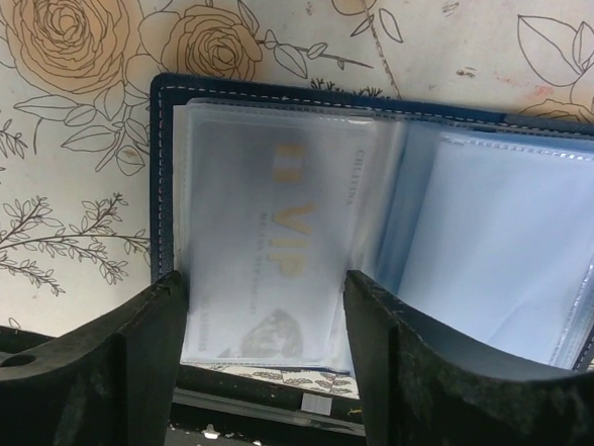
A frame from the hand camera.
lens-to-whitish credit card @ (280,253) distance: 0.136 m.
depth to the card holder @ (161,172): 0.134 m.
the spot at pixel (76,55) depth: 0.122 m.
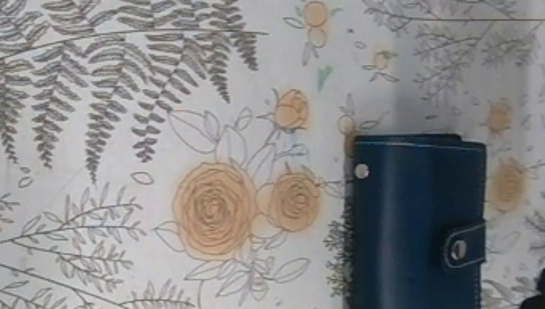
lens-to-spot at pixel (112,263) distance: 0.255 m.
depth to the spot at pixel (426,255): 0.327 m.
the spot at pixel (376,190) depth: 0.316 m.
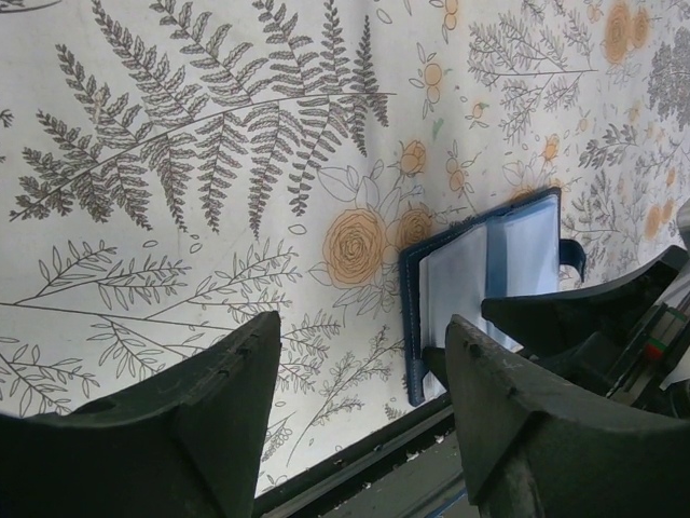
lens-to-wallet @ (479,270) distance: 0.287 m.
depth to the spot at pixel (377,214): 0.236 m.
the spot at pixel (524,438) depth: 0.072 m.
